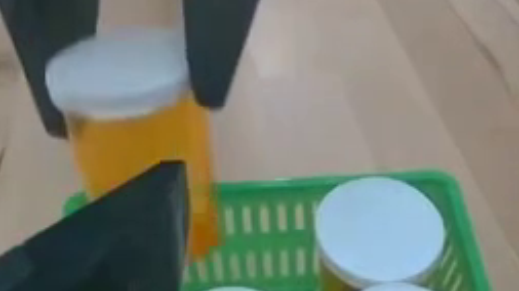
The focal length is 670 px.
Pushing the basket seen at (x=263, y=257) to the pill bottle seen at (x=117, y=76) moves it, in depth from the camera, closer
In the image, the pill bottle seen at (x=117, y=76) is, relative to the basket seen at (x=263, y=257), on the left.
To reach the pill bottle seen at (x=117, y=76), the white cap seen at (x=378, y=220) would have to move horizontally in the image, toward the left.
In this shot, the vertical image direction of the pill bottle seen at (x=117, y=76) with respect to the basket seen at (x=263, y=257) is up.
